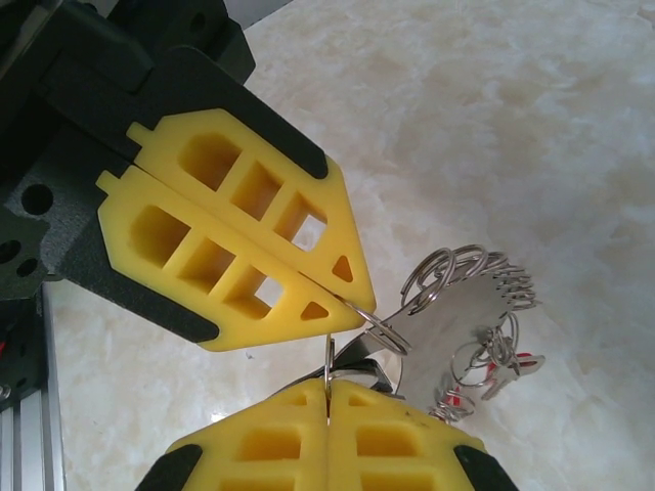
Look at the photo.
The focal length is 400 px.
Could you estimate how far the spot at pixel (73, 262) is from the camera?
7.8 cm.
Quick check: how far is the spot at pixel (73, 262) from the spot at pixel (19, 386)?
39.4 cm.
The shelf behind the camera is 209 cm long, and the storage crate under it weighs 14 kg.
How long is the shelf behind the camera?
The shelf behind the camera is 209 cm long.
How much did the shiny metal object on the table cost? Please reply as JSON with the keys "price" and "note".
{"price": null, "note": "The photo can't show what it cost."}
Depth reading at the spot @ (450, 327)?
12.5 cm.
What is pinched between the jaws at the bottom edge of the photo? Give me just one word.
Wire
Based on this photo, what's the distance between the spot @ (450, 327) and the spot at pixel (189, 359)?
27.0 cm.
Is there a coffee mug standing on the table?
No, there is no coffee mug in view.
